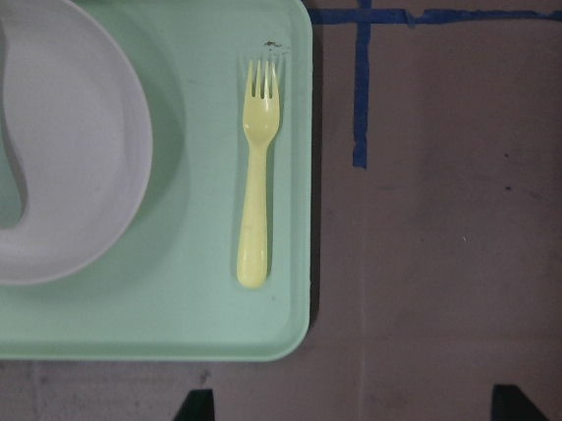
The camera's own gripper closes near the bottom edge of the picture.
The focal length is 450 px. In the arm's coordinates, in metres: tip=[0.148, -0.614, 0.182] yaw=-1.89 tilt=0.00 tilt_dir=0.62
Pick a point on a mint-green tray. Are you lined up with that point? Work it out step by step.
Mint-green tray: at (162, 297)
Going straight down, the gripper lands at: (334, 290)
Gap right in the image ≈ -0.128 m
Gap up in the image ≈ -0.003 m
Image right, in the arm's axes = (cos(yaw), sin(yaw)) = (cos(-1.89), sin(-1.89)) = (-0.314, -0.949)
Image up, in the arm's axes = (-sin(yaw), cos(yaw)) = (0.949, -0.314)
Move = gap right × image right + gap up × image up = -0.128 × (-0.314, -0.949) + (-0.003) × (0.949, -0.314) = (0.037, 0.122) m
Goal = tip + move = (0.148, -0.614) + (0.037, 0.122) = (0.185, -0.492) m
Distance to move = √(0.037² + 0.122²) = 0.127 m
Lined up (within 0.02 m)? 0.127 ≥ 0.02, so no
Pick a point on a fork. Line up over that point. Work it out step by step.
Fork: at (260, 113)
Going straight down, the gripper lands at: (334, 290)
Gap right in the image ≈ -0.051 m
Gap up in the image ≈ 0.128 m
Image right, in the arm's axes = (cos(yaw), sin(yaw)) = (cos(-1.89), sin(-1.89)) = (-0.314, -0.949)
Image up, in the arm's axes = (-sin(yaw), cos(yaw)) = (0.949, -0.314)
Move = gap right × image right + gap up × image up = -0.051 × (-0.314, -0.949) + 0.128 × (0.949, -0.314) = (0.137, 0.008) m
Goal = tip + move = (0.148, -0.614) + (0.137, 0.008) = (0.285, -0.606) m
Distance to move = √(0.137² + 0.008²) = 0.137 m
Lined up to begin with (within 0.02 m)? 0.137 ≥ 0.02, so no
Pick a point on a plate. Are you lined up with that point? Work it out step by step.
Plate: at (75, 110)
Going straight down, the gripper lands at: (334, 290)
Gap right in the image ≈ -0.181 m
Gap up in the image ≈ 0.132 m
Image right, in the arm's axes = (cos(yaw), sin(yaw)) = (cos(-1.89), sin(-1.89)) = (-0.314, -0.949)
Image up, in the arm's axes = (-sin(yaw), cos(yaw)) = (0.949, -0.314)
Move = gap right × image right + gap up × image up = -0.181 × (-0.314, -0.949) + 0.132 × (0.949, -0.314) = (0.182, 0.130) m
Goal = tip + move = (0.148, -0.614) + (0.182, 0.130) = (0.330, -0.484) m
Distance to move = √(0.182² + 0.130²) = 0.224 m
Lined up (within 0.02 m)? 0.224 ≥ 0.02, so no
